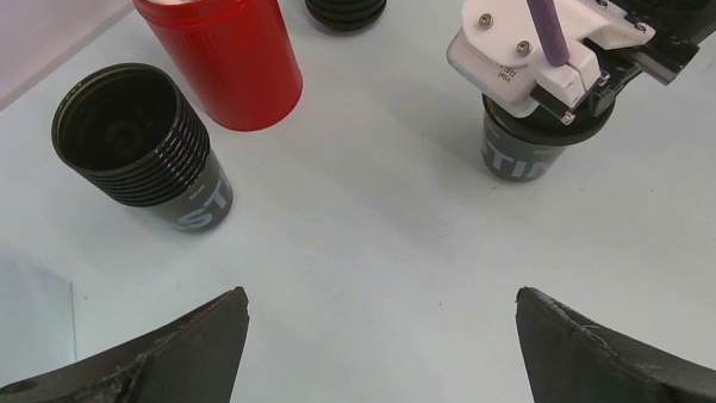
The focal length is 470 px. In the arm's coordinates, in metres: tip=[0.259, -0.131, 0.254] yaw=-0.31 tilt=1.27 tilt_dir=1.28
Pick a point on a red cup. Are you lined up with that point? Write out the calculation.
Red cup: pixel (226, 38)
Going straight down, the gripper lands at: (404, 383)
Gap right in the picture ~ -0.128 m
Gap up in the picture ~ 0.247 m
Picture right, in the arm's axes = (cos(yaw), sin(yaw)) = (cos(-0.31), sin(-0.31)) = (0.952, -0.305)
Picture up, in the arm's axes = (-sin(yaw), cos(yaw)) = (0.305, 0.952)
Move = gap right * picture right + gap up * picture up = -0.128 * (0.952, -0.305) + 0.247 * (0.305, 0.952) = (-0.047, 0.274) m
Goal = tip + move = (0.259, -0.131) + (-0.047, 0.274) = (0.212, 0.143) m
Length of the move = sqrt((-0.047)**2 + 0.274**2) = 0.278 m
Lined up (within 0.02 m)? 0.278 >= 0.02, so no
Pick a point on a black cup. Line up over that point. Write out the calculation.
Black cup: pixel (128, 130)
Going straight down, the gripper lands at: (404, 383)
Gap right in the picture ~ -0.209 m
Gap up in the picture ~ 0.183 m
Picture right, in the arm's axes = (cos(yaw), sin(yaw)) = (cos(-0.31), sin(-0.31)) = (0.952, -0.305)
Picture up, in the arm's axes = (-sin(yaw), cos(yaw)) = (0.305, 0.952)
Move = gap right * picture right + gap up * picture up = -0.209 * (0.952, -0.305) + 0.183 * (0.305, 0.952) = (-0.143, 0.238) m
Goal = tip + move = (0.259, -0.131) + (-0.143, 0.238) = (0.116, 0.107) m
Length of the move = sqrt((-0.143)**2 + 0.238**2) = 0.278 m
Already lined up (within 0.02 m)? 0.278 >= 0.02, so no
